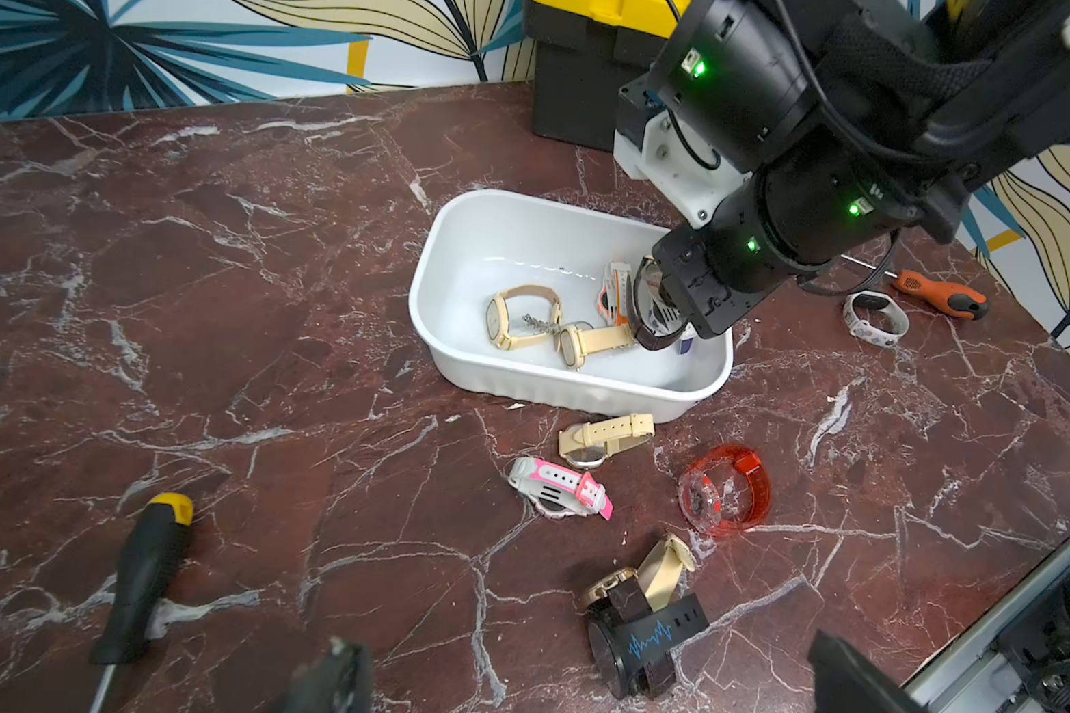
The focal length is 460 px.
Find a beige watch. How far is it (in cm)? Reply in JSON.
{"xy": [592, 441], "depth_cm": 34.0}
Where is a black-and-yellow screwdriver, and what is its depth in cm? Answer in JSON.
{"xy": [159, 539], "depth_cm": 26.6}
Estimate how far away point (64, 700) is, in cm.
24.3
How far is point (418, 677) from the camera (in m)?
0.279
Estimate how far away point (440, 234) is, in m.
0.365
